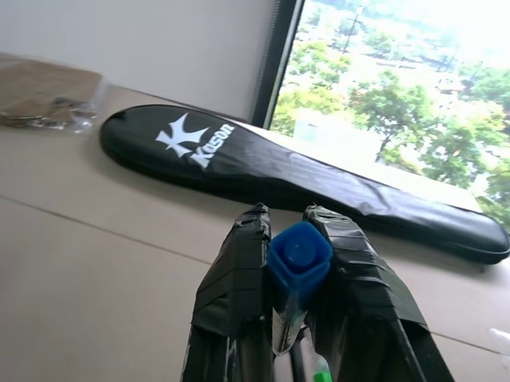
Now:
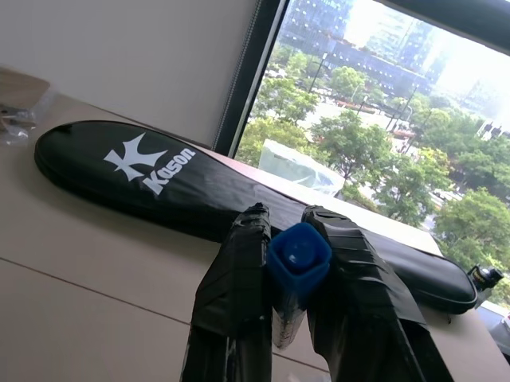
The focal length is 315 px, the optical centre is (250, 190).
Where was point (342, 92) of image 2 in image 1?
[379, 49]
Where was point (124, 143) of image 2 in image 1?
[171, 124]
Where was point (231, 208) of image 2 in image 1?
[270, 176]
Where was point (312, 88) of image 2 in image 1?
[347, 48]
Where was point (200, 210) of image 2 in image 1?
[241, 179]
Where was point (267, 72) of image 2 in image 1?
[298, 36]
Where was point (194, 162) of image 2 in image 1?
[234, 136]
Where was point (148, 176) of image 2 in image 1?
[195, 151]
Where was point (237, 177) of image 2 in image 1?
[273, 147]
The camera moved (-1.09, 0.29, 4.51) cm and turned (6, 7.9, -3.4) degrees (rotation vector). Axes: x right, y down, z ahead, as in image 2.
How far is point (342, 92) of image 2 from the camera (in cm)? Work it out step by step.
Match in image 1: (379, 49)
Lens distortion: small
Without the rotation = (379, 49) rotated by (-6, -7.9, 3.4) degrees = (333, 98)
Shift in x = 333 − 342 = -9 px, too small to triangulate
Depth by eye ≈ 101.0 cm
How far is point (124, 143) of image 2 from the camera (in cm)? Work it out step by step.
Match in image 1: (171, 124)
Lens distortion: small
Without the rotation = (171, 124) rotated by (-6, -7.9, 3.4) degrees = (128, 150)
Shift in y = 150 − 143 = 7 px, too small to triangulate
Depth by eye ≈ 46.0 cm
